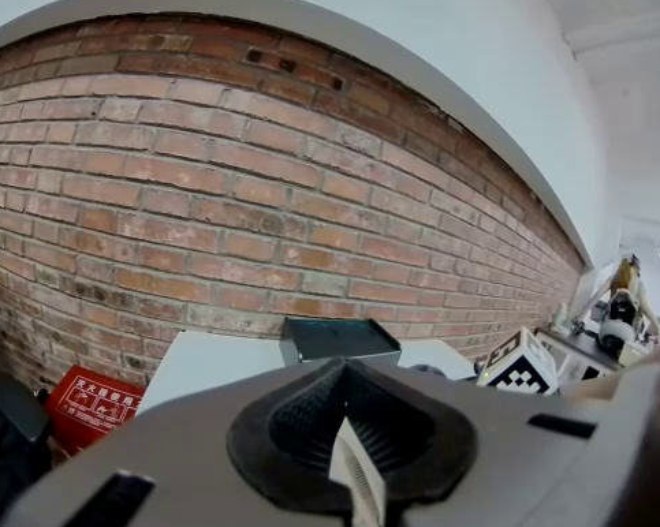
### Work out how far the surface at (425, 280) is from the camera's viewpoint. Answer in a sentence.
Measured from the camera, the surface at (425, 280) is 23.2 in away.

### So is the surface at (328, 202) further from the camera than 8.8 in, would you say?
Yes

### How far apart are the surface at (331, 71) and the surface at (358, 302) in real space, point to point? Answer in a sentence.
In the real scene, the surface at (331, 71) and the surface at (358, 302) are separated by 22.6 in, point to point.

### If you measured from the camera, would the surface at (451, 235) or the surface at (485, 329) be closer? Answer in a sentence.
In this photo, of the surface at (451, 235) and the surface at (485, 329), the one closer to the camera is the surface at (451, 235).

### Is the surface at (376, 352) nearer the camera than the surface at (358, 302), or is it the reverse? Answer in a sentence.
For the surface at (376, 352) versus the surface at (358, 302), closer to the camera is the surface at (376, 352).

